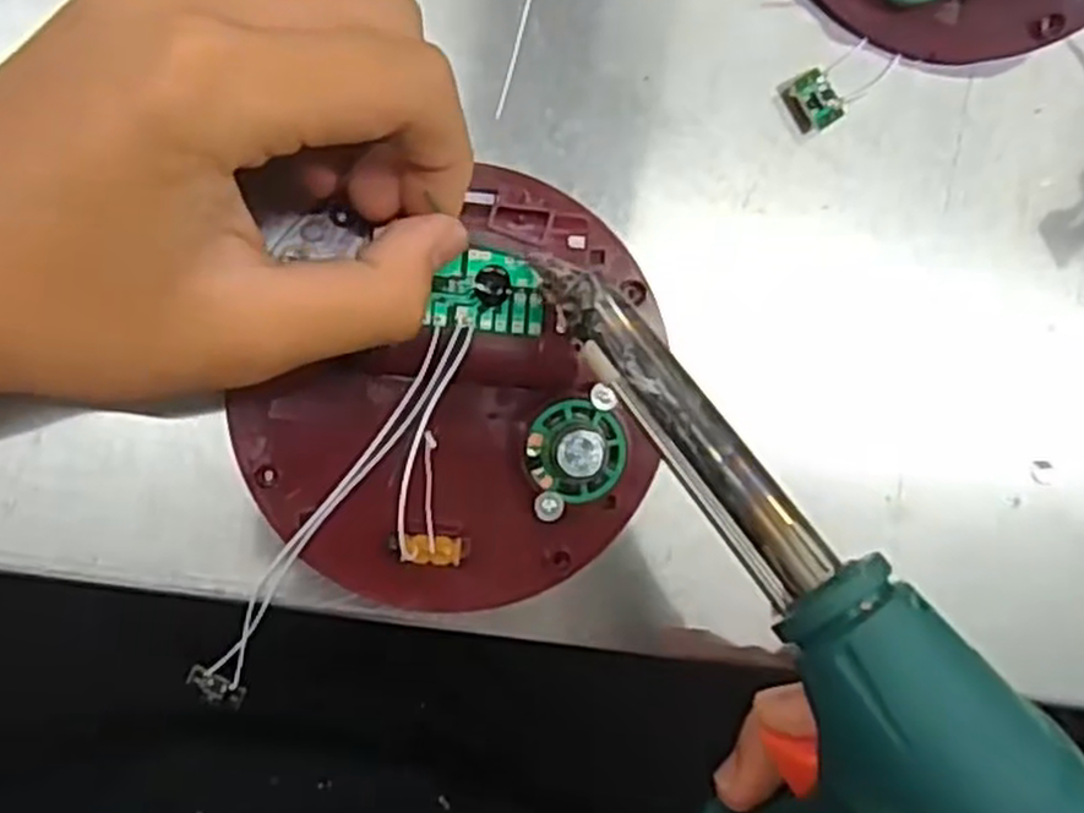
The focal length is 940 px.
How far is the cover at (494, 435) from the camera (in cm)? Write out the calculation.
Edge pixels: (306, 567), (634, 260)
Actual size ≈ 11.9 cm
Apparent size = √((634 - 306)² + (567 - 260)²) = 449 px
Depth = focal length × actual size / apparent size = 940 × 11.9 / 449 = 24.9 cm
